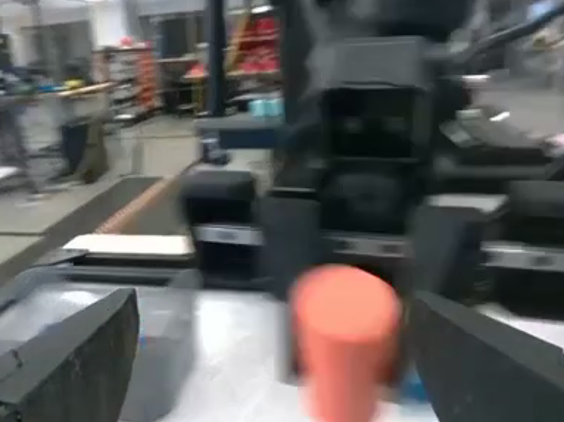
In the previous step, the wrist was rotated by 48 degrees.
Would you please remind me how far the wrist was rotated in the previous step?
48 degrees

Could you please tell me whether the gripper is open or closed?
The gripper is open.

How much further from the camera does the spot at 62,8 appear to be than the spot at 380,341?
485.2 cm.

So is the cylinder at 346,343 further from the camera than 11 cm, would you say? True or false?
True.

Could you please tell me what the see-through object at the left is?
It is a clear plastic container.

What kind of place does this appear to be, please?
A workshop or lab

